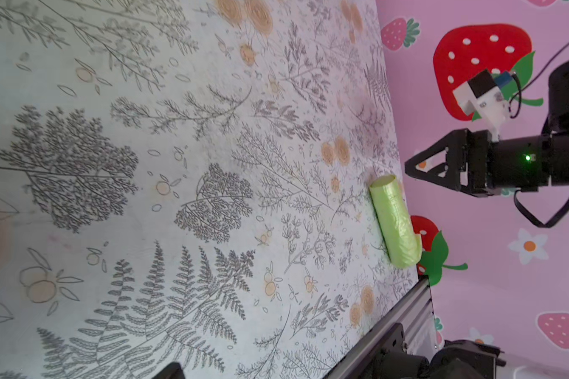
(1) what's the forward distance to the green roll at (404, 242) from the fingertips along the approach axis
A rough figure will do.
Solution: 32cm
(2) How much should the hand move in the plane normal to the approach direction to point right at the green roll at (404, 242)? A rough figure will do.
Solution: 13cm right, 16cm down
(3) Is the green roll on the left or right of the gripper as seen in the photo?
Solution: Right
